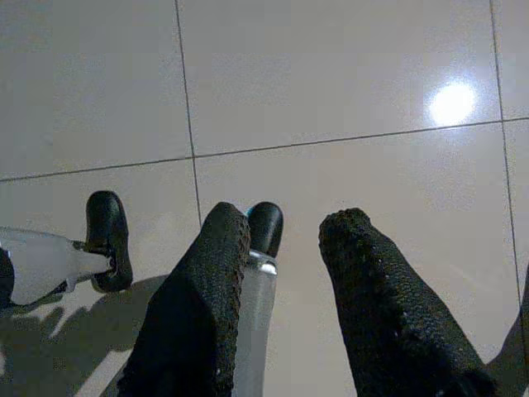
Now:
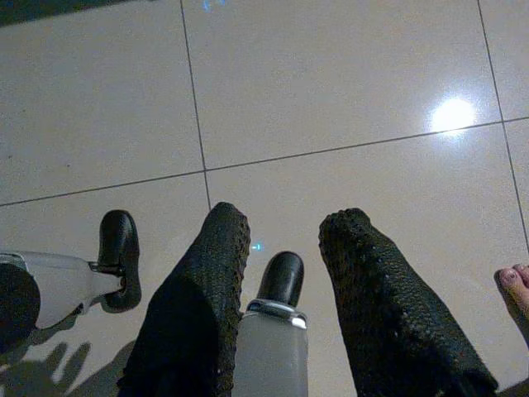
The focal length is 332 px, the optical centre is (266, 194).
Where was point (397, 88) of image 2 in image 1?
[398, 80]
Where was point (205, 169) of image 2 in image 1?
[194, 156]
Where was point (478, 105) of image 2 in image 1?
[479, 104]
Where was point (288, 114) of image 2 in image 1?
[282, 102]
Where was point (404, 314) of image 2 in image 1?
on the gripper
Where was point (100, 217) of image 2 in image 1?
[86, 197]
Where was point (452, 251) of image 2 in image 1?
[440, 249]
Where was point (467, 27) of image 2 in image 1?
[475, 18]
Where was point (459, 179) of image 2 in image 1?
[453, 177]
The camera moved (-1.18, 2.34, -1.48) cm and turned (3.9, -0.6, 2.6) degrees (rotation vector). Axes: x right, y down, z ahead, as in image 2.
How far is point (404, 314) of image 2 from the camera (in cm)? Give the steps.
Same point in image 1: it moves with the camera, so can't triangulate
Depth by eye: about 5.9 cm
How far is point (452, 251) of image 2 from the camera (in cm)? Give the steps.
Same point in image 1: (440, 249)
Lens distortion: small
Corrected for the turn = (440, 249) rotated by (-3.9, 0.6, -2.6) degrees = (450, 265)
Shift in y = 265 - 251 = 14 px
Pixels from centre = 265 - 194 = 71 px
Depth = (focal length * move down - pixels from centre * move ahead) / shift = (332 * 2.34 - 71 * (-1.48)) / 14 = (776.88 - (-105.08)) / 14 = 881.96 / 14 = 63.0 cm
